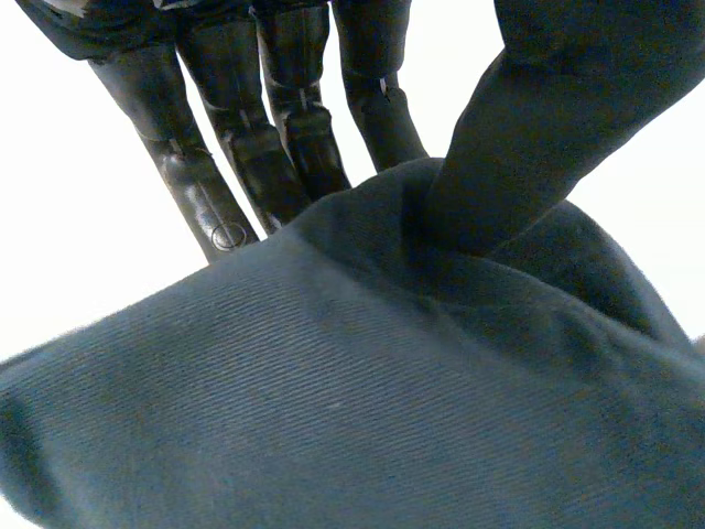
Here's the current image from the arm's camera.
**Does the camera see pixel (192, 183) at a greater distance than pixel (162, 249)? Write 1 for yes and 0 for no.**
0

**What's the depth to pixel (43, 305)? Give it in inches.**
18.0 inches

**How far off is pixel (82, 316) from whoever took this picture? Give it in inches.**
18.2 inches

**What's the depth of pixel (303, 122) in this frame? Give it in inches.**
5.9 inches

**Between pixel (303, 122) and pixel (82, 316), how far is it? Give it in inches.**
16.9 inches

